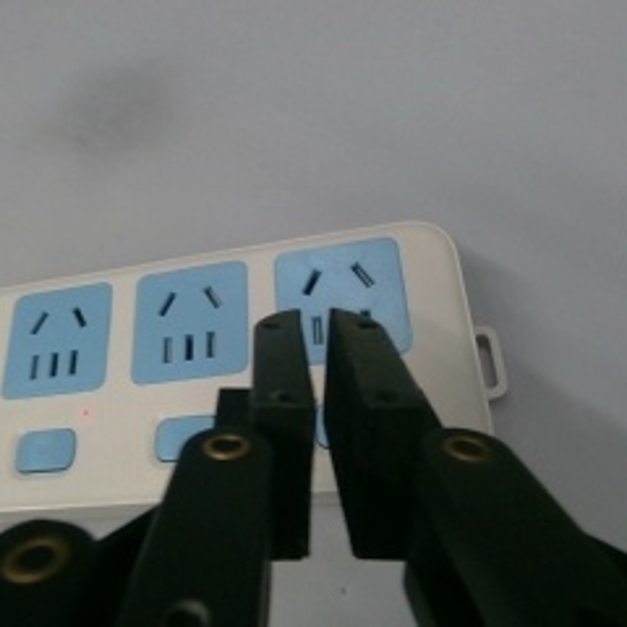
[INFO] the small blue switch located at (48,453) camera range: 15 centimeters
[INFO] the small blue switch located at (48,453) grasp width: 1 centimeter
